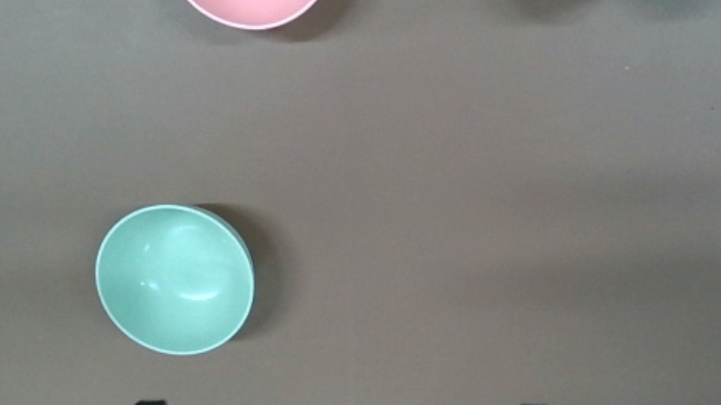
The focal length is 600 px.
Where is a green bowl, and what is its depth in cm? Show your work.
Location: (174, 276)
Opposite edges: (96, 280), (253, 280)
Apparent size = 253 − 96 = 157 px
Real size ≈ 13.3 cm
Distance from the camera = focal length × real size / apparent size = 600 × 13.3 / 157 = 50.8 cm
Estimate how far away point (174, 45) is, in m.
0.512
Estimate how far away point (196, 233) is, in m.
0.540
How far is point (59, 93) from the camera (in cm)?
52.4
